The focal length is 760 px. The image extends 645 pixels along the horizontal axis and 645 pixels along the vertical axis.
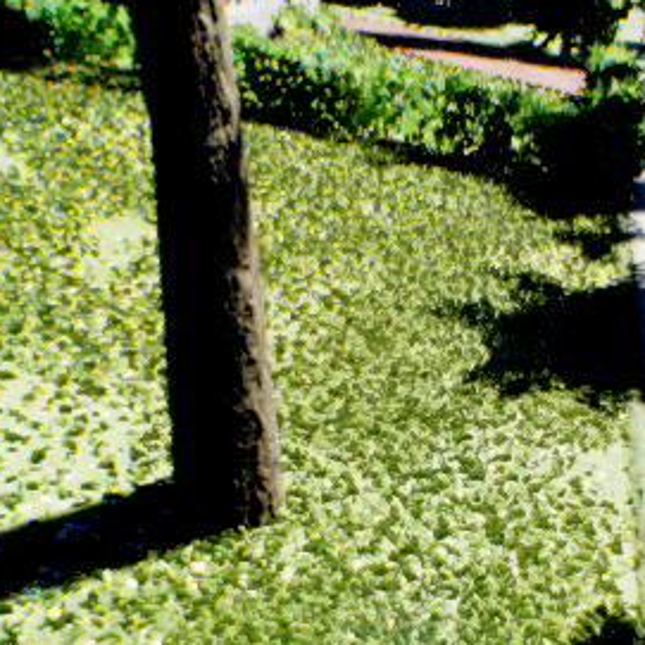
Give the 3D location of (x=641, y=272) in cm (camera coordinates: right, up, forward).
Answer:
(540, 86, 1253)

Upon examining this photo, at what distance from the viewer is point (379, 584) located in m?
5.51

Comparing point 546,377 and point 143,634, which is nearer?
point 143,634

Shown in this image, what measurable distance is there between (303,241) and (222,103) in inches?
267

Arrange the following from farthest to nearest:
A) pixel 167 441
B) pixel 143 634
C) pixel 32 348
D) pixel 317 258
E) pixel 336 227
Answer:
pixel 336 227, pixel 317 258, pixel 32 348, pixel 167 441, pixel 143 634

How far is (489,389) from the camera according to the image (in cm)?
846

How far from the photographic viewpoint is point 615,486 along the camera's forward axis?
23.0 feet

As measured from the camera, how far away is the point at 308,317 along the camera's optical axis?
9.69 metres

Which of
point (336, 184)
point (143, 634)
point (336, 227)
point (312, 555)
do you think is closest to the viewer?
point (143, 634)

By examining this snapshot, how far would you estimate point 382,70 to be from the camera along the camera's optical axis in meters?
17.6

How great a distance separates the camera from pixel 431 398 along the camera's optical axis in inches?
323

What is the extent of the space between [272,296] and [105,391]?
120 inches

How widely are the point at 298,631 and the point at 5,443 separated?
3.11 meters

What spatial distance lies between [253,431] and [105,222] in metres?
6.52

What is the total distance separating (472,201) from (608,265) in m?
3.17

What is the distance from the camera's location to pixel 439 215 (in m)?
14.0

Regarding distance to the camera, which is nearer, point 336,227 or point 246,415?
point 246,415

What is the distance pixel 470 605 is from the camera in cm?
538

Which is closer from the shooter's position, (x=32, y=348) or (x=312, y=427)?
(x=312, y=427)

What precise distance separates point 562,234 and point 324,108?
290 inches

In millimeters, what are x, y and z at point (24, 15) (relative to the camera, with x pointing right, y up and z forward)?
(-6493, 6714, 20644)

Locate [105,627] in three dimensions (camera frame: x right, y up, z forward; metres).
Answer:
(-1.41, -2.03, 5.08)

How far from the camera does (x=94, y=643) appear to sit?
192 inches
